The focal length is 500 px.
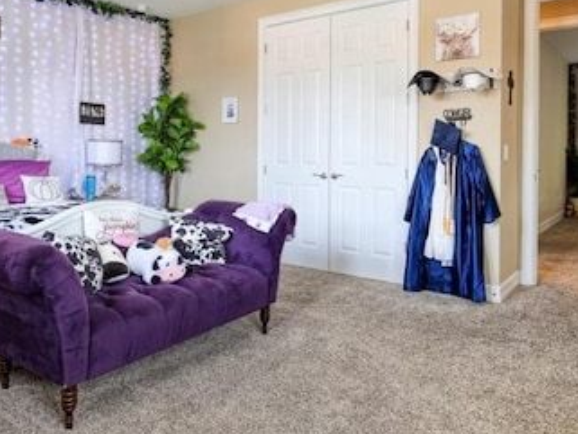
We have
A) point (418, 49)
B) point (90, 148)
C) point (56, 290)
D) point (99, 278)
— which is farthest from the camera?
point (90, 148)

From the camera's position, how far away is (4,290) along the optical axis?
2178 millimetres

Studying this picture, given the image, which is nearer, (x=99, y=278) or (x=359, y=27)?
(x=99, y=278)

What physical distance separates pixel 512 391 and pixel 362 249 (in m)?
2.15

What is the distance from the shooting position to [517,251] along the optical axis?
4.37m

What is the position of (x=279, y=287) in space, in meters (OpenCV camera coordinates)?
(-0.08, 0.56, 4.25)

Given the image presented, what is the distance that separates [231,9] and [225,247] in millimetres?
3229

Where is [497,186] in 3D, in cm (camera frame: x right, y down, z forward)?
(158, -25, 390)

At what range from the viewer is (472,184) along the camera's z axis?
12.6 feet

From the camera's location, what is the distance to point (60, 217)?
2.82 m

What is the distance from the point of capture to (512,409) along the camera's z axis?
7.77 ft

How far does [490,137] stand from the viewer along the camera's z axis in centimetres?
386

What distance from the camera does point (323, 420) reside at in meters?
2.24

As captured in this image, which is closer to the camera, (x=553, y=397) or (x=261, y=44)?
(x=553, y=397)

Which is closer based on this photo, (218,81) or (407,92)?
(407,92)

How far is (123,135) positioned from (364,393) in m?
4.12

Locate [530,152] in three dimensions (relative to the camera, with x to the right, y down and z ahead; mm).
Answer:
(2029, -567, 4303)

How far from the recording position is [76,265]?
2340 millimetres

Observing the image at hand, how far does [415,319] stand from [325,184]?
168cm

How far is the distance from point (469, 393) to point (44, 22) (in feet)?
15.4

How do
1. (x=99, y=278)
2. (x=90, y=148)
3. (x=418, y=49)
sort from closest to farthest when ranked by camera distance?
(x=99, y=278), (x=418, y=49), (x=90, y=148)

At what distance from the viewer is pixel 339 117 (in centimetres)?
459

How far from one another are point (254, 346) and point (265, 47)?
3.19 metres
